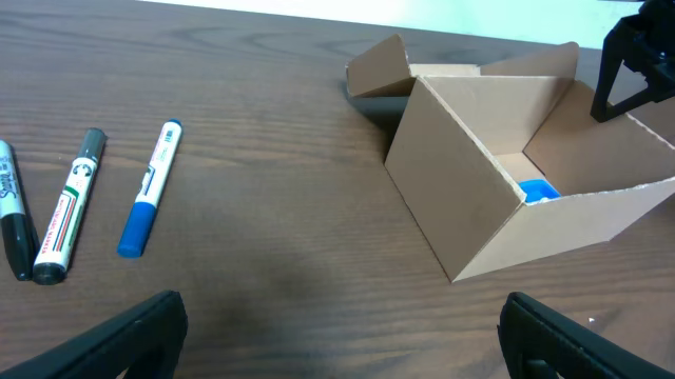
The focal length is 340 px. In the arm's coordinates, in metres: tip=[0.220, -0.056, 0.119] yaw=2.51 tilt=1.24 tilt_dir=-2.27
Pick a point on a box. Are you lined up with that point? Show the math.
Box: pixel (500, 130)
Where the gripper would land if lowered vertically: below the image
Offset right in the image ≈ 0.198 m
Offset up in the image ≈ 0.266 m
Image right, in the arm's axes = (cos(yaw), sin(yaw)) = (cos(2.51), sin(2.51)) = (-0.807, 0.590)
Image up, in the arm's axes = (-sin(yaw), cos(yaw)) = (-0.590, -0.807)
Move = offset right · image right + offset up · image up = 0.198 · (-0.807, 0.590) + 0.266 · (-0.590, -0.807) = (-0.317, -0.098) m
New position = tip + move = (0.220, -0.056) + (-0.317, -0.098) = (-0.097, -0.154) m
Distance to move = √((-0.317)² + (-0.098)²) = 0.332 m
Lined up (within 0.02 m)? 0.332 ≥ 0.02, so no
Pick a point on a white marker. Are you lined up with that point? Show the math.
White marker: pixel (143, 210)
Where the gripper would land if lowered vertically: below the image
Offset right in the image ≈ -0.117 m
Offset up in the image ≈ 0.116 m
Image right, in the arm's axes = (cos(yaw), sin(yaw)) = (cos(2.51), sin(2.51)) = (-0.807, 0.590)
Image up, in the arm's axes = (-sin(yaw), cos(yaw)) = (-0.590, -0.807)
Move = offset right · image right + offset up · image up = -0.117 · (-0.807, 0.590) + 0.116 · (-0.590, -0.807) = (0.026, -0.163) m
New position = tip + move = (0.220, -0.056) + (0.026, -0.163) = (0.246, -0.219) m
Distance to move = √(0.026² + (-0.163)²) = 0.165 m
Lined up (within 0.02 m)? 0.165 ≥ 0.02, so no
